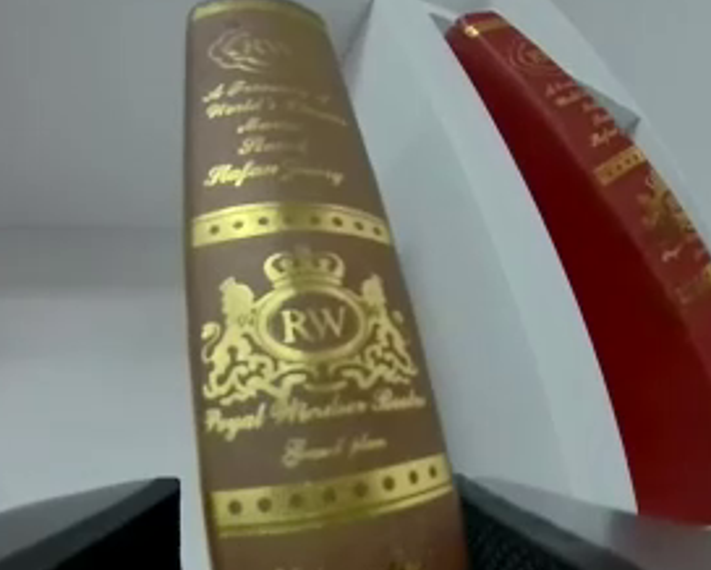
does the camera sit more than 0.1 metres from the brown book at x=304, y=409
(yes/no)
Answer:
No.
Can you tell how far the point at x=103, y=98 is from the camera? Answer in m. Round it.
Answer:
0.19
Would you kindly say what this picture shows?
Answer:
It shows a close-up of a brown, gold-decorated book spine and a similar red one beside it, against a pale background.
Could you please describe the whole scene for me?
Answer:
A brown item shaped like a book spine, with gold lettering, decorative bands and a crest reading "RW", stands upright near the middle of the view. To its right is a similar red one with gold decoration, with a white surface between them. The background is pale grey and white, and dark gripper parts show at the bottom corners.
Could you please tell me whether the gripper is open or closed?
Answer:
It is open.
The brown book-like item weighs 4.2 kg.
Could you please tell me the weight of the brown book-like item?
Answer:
4.2 kg
